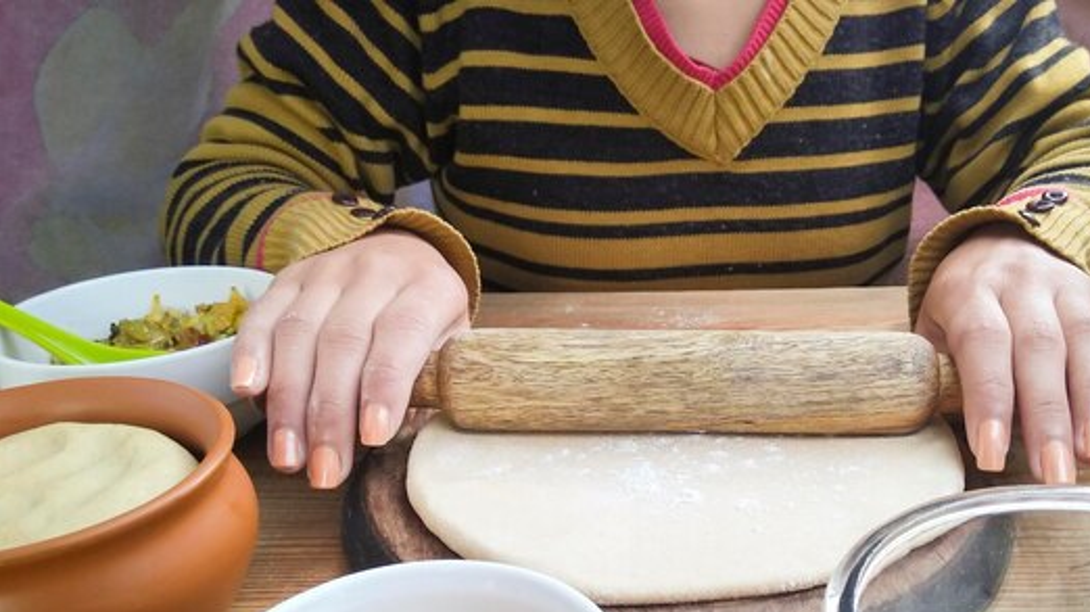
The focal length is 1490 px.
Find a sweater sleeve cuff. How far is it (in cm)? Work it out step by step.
Location: (353, 224)
Edge pixels: (266, 224), (472, 251)
Size in pixels = sqrt((472 - 266)**2 + (251 - 224)**2) = 208 px
Actual size ~ 10.0 cm
Depth = focal length * actual size / size in pixels = 1490 * 10.0 / 208 = 71.6 cm
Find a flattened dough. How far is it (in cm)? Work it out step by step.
Location: (671, 504)
Edge pixels: (412, 504), (963, 483)
Size in pixels = sqrt((963 - 412)**2 + (504 - 483)**2) = 551 px
Actual size ~ 21.3 cm
Depth = focal length * actual size / size in pixels = 1490 * 21.3 / 551 = 57.6 cm
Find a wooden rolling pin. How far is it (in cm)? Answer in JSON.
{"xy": [688, 379], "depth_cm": 60.9}
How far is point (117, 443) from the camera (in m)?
0.528
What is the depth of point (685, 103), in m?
0.793
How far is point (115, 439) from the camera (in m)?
0.530
